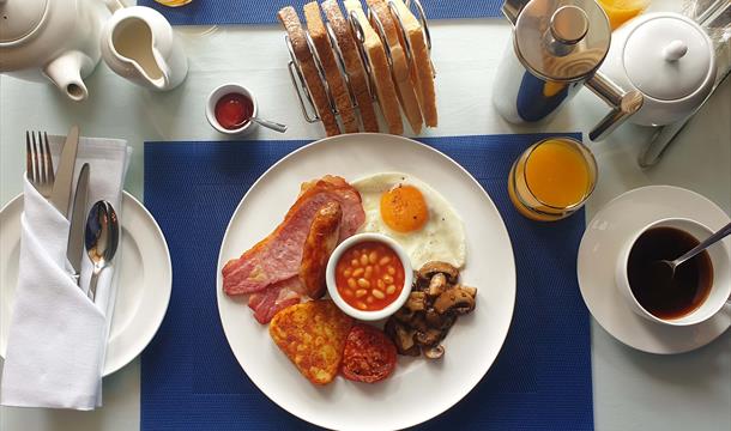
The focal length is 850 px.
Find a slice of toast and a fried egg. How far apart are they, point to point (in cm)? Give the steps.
Slice of toast: at (308, 68), depth ≈ 73.8 cm
Fried egg: at (412, 218), depth ≈ 73.9 cm
Gap in the image plane ≈ 15.9 cm
Depth gap = 73.9 - 73.8 = 0.1 cm
Distance = sqrt(gap in the image plane^2 + depth gap^2) = sqrt(15.9^2 + 0.1^2) = 15.9 cm
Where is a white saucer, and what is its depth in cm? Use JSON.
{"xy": [608, 256], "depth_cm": 74.9}
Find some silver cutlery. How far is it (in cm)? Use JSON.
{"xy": [78, 223], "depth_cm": 75.2}
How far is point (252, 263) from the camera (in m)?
0.743
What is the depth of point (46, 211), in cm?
73.6
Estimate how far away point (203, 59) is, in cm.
79.6
